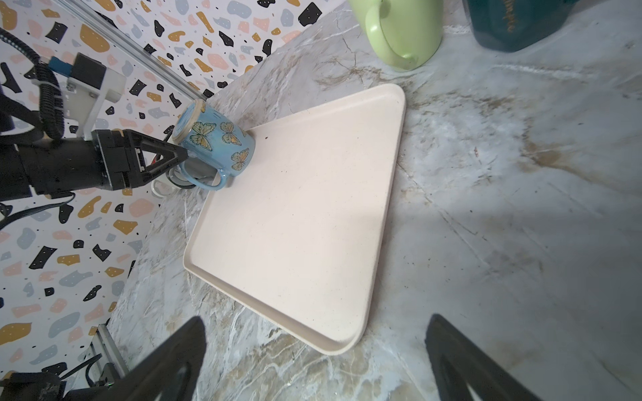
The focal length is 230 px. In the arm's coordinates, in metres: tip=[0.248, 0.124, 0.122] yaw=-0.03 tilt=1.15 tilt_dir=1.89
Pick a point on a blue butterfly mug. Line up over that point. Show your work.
Blue butterfly mug: at (212, 139)
Going straight down, the gripper lands at: (404, 339)
Gap right in the image ≈ -0.235 m
Gap up in the image ≈ 0.265 m
Image right, in the arm's axes = (cos(yaw), sin(yaw)) = (cos(-0.03), sin(-0.03)) = (1.000, -0.030)
Image up, in the arm's axes = (-sin(yaw), cos(yaw)) = (0.030, 1.000)
Move = gap right × image right + gap up × image up = -0.235 × (1.000, -0.030) + 0.265 × (0.030, 1.000) = (-0.227, 0.272) m
New position = tip + move = (0.248, 0.124) + (-0.227, 0.272) = (0.021, 0.396) m
Distance to move = √((-0.227)² + 0.272²) = 0.354 m
Lined up to begin with (within 0.02 m)? 0.354 ≥ 0.02, so no
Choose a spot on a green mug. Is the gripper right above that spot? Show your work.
Green mug: at (400, 24)
Going straight down, the gripper lands at: (404, 339)
Gap right in the image ≈ 0.066 m
Gap up in the image ≈ 0.239 m
Image right, in the arm's axes = (cos(yaw), sin(yaw)) = (cos(-0.03), sin(-0.03)) = (1.000, -0.030)
Image up, in the arm's axes = (-sin(yaw), cos(yaw)) = (0.030, 1.000)
Move = gap right × image right + gap up × image up = 0.066 × (1.000, -0.030) + 0.239 × (0.030, 1.000) = (0.073, 0.237) m
New position = tip + move = (0.248, 0.124) + (0.073, 0.237) = (0.321, 0.361) m
Distance to move = √(0.073² + 0.237²) = 0.248 m
Lined up (within 0.02 m)? 0.248 ≥ 0.02, so no
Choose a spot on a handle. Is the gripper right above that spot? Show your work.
Handle: at (404, 61)
Going straight down, the gripper lands at: (404, 339)
Gap right in the image ≈ 0.059 m
Gap up in the image ≈ 0.231 m
Image right, in the arm's axes = (cos(yaw), sin(yaw)) = (cos(-0.03), sin(-0.03)) = (1.000, -0.030)
Image up, in the arm's axes = (-sin(yaw), cos(yaw)) = (0.030, 1.000)
Move = gap right × image right + gap up × image up = 0.059 × (1.000, -0.030) + 0.231 × (0.030, 1.000) = (0.066, 0.229) m
New position = tip + move = (0.248, 0.124) + (0.066, 0.229) = (0.314, 0.353) m
Distance to move = √(0.066² + 0.229²) = 0.238 m
Lined up (within 0.02 m)? 0.238 ≥ 0.02, so no
